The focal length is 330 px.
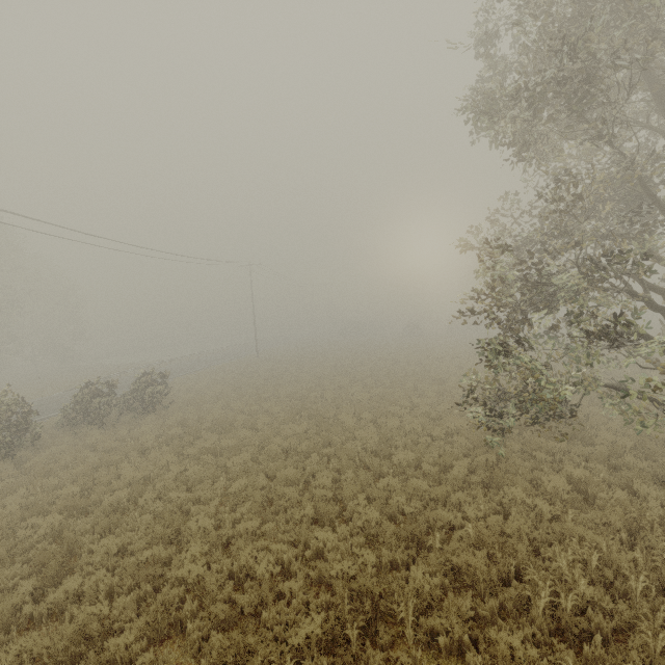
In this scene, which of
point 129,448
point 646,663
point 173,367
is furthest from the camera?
point 173,367

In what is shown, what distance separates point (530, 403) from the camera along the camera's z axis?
383 inches

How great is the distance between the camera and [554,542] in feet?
23.4

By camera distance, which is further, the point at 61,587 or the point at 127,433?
the point at 127,433

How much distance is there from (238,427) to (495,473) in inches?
451

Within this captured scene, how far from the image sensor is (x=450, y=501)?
902 centimetres

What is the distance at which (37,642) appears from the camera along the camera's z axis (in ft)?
18.1

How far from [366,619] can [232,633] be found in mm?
2271

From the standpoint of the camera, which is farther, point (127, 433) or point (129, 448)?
point (127, 433)

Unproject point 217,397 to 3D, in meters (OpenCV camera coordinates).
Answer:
(-7.35, 4.16, 21.28)

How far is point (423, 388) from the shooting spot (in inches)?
781

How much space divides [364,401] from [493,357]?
1066 cm

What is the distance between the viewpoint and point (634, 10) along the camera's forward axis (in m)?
7.00

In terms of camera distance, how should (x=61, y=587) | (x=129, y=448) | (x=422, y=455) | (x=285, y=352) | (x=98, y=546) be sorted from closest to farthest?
(x=61, y=587)
(x=98, y=546)
(x=422, y=455)
(x=129, y=448)
(x=285, y=352)

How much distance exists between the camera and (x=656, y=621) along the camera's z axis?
15.5 ft

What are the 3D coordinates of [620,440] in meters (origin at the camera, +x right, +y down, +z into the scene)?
(9.50, 3.54, 10.95)

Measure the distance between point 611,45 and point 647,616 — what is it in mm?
9869

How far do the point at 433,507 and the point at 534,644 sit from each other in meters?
3.63

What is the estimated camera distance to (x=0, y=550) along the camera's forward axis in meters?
7.91

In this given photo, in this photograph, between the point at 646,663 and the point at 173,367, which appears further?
the point at 173,367

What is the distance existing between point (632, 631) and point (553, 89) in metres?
10.2
